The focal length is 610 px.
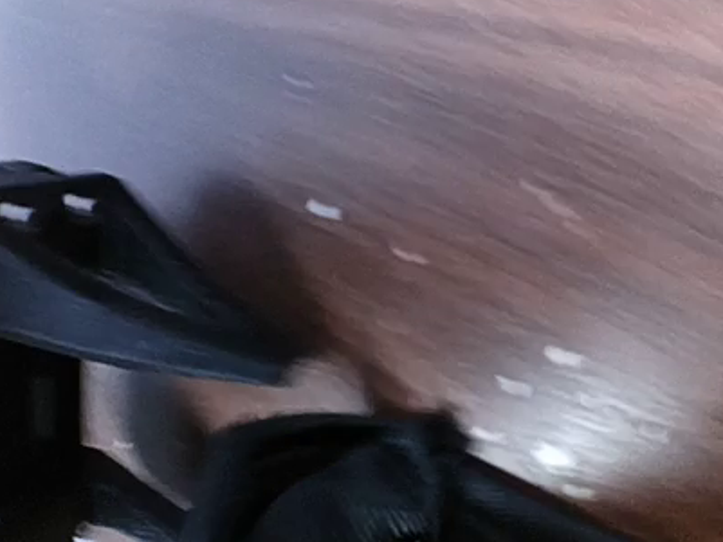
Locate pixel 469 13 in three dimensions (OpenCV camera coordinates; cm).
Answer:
(1.7, -4.1, 8.9)

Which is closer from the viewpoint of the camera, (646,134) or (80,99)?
(646,134)

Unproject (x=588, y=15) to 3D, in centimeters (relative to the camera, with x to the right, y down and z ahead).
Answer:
(3.1, -3.6, 7.6)

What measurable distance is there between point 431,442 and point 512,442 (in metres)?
0.014

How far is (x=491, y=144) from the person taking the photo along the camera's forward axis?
89mm

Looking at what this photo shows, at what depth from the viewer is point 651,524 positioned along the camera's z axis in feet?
0.242

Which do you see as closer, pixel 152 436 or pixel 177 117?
pixel 177 117

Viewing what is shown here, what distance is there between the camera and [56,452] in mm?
159

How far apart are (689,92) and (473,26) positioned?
0.119 ft

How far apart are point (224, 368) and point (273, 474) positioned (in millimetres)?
21

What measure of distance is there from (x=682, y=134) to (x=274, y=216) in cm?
8.2

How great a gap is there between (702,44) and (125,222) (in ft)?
0.407

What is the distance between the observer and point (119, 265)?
140mm

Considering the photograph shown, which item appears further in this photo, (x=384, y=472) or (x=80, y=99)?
(x=80, y=99)

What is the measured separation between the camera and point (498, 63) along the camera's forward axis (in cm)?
8.7

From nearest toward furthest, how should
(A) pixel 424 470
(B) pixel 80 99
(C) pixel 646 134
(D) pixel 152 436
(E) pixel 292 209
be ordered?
1. (C) pixel 646 134
2. (A) pixel 424 470
3. (E) pixel 292 209
4. (D) pixel 152 436
5. (B) pixel 80 99

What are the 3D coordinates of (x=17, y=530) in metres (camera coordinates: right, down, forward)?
(-0.089, 0.066, 0.131)

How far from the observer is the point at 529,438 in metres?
0.087

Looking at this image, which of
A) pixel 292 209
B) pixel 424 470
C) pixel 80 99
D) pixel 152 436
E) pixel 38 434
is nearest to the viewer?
pixel 424 470

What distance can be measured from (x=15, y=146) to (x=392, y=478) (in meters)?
0.282

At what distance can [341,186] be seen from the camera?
111mm

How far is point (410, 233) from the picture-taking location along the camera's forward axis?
101mm

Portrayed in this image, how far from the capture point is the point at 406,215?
0.101m
